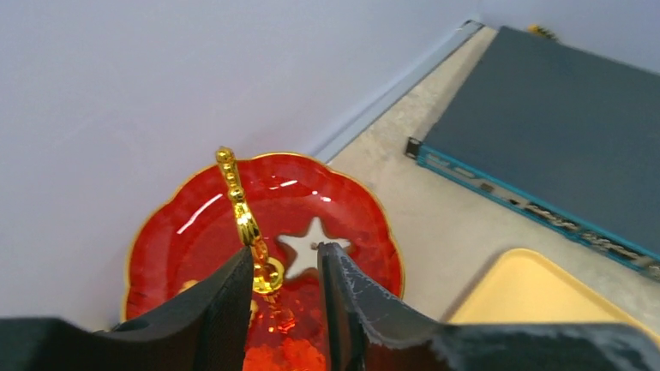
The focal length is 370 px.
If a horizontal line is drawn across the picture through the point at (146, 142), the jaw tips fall below it.
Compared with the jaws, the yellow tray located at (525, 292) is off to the right.
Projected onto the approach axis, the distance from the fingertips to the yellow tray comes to 113 mm.
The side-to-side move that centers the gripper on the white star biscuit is 4 mm to the right.
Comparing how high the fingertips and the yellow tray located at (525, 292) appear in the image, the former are higher.
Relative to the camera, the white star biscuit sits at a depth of 228 mm.
